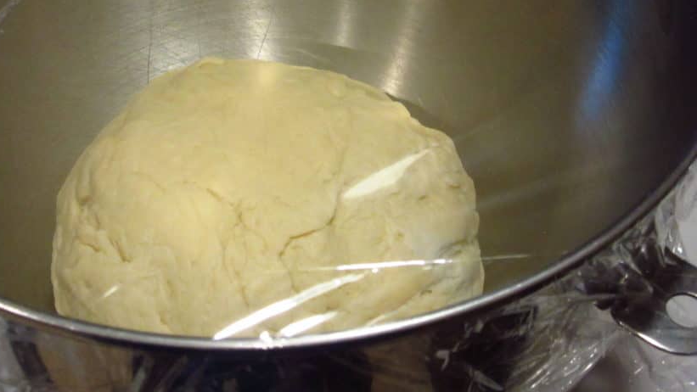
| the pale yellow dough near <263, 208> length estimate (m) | 0.130 |
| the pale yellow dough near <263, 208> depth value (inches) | 14.4 |
